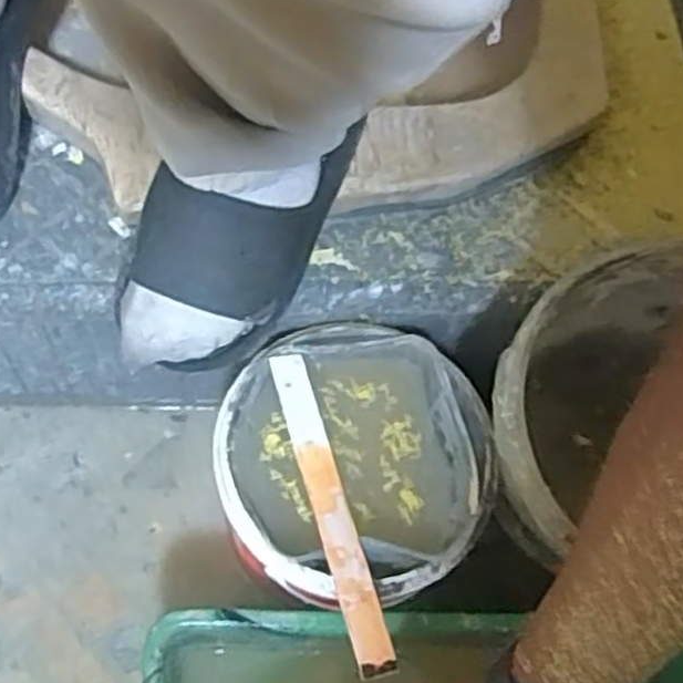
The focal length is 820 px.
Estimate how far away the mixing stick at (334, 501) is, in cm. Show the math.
Opposite edges: (283, 353), (382, 675)
Actual size ≈ 21.2 cm
Size in the image = √((382 − 283)² + (675 − 353)²) = 337 px
Depth = focal length × actual size ÷ size in the image = 820 × 21.2 ÷ 337 = 51.6 cm
